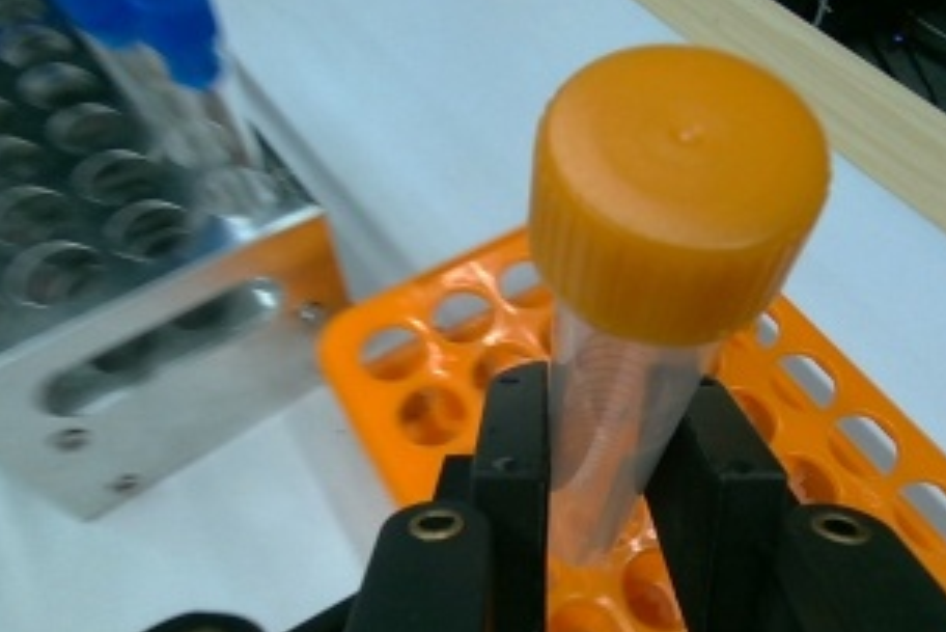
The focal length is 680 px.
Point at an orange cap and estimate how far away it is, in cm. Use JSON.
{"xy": [679, 166], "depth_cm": 4.3}
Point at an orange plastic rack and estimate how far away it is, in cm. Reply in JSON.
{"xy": [418, 344], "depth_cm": 18.9}
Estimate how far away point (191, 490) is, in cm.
21.3
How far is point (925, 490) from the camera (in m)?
0.173
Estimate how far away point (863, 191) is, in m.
0.290
